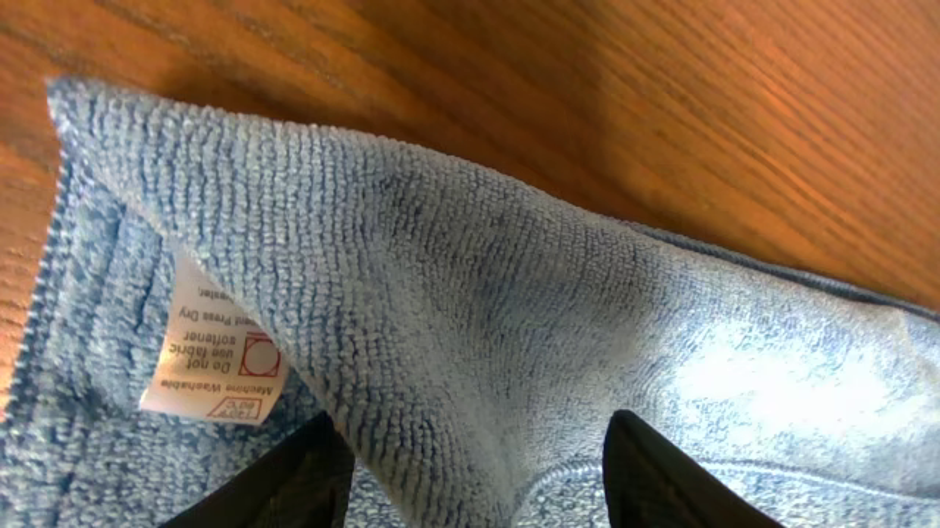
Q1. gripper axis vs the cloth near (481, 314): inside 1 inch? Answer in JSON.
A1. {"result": true}

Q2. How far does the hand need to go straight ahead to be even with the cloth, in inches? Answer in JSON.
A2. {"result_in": 0.8}

